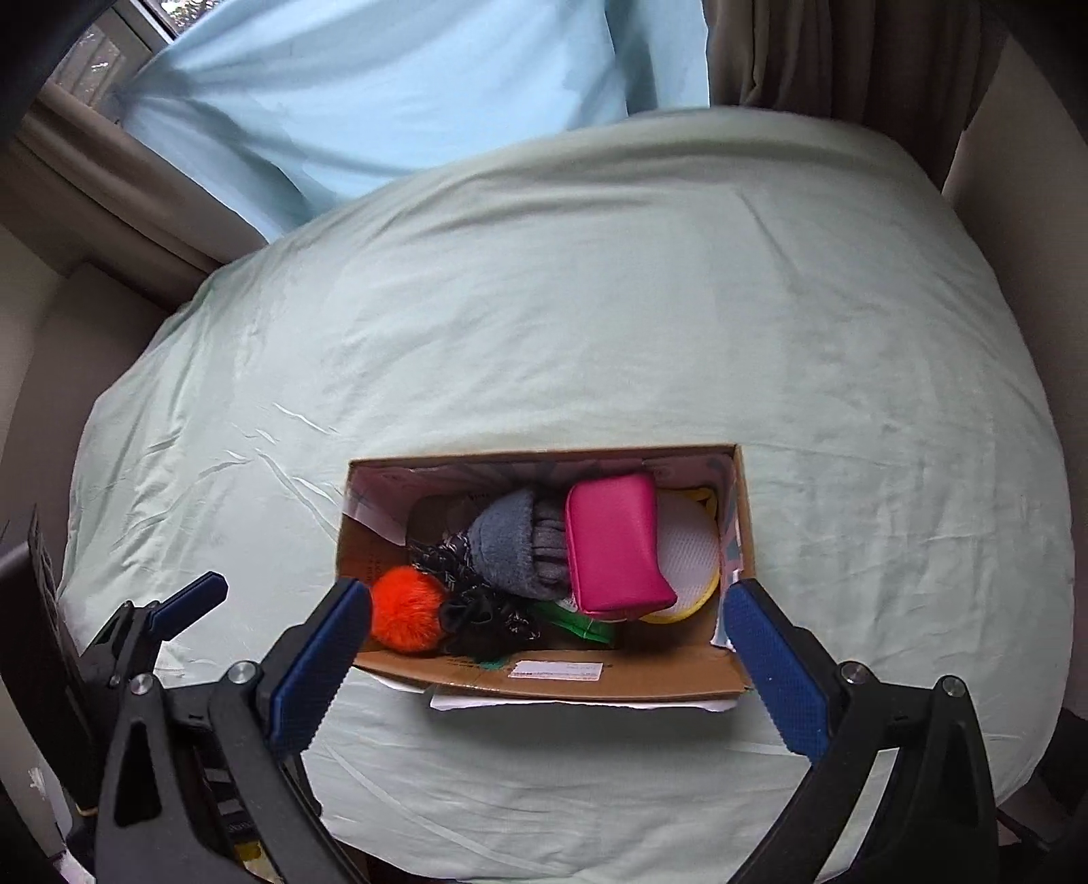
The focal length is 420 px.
1. Which way would a fan aimed from the smooth pink pouch at the fluffy orange pompom push the air, left or right as seen by the camera?
left
2. If you reflected this image in a mirror held along its side edge, would the reflection show the smooth pink pouch to the right or left of the fluffy orange pompom?
left
